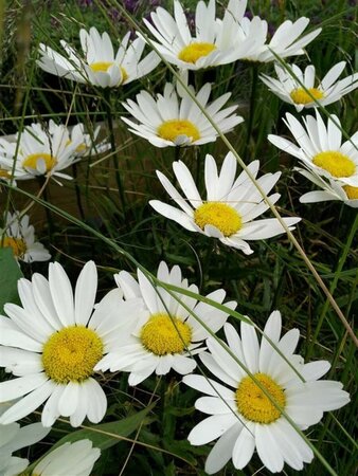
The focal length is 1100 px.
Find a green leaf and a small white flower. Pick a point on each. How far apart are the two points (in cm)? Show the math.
Green leaf: at (108, 431), depth ≈ 43.8 cm
Small white flower: at (224, 203), depth ≈ 51.3 cm
Gap in the image plane ≈ 10.5 cm
Depth gap = 51.3 − 43.8 = 7.5 cm
Distance = √(gap in the image plane² + depth gap²) = √(10.5² + 7.5²) = 12.9 cm
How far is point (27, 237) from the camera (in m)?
0.634
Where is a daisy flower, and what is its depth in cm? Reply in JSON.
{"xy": [253, 404], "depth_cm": 43.9}
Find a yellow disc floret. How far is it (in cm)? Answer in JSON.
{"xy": [71, 354], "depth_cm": 44.5}
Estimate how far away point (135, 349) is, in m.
0.449
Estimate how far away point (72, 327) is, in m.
0.462
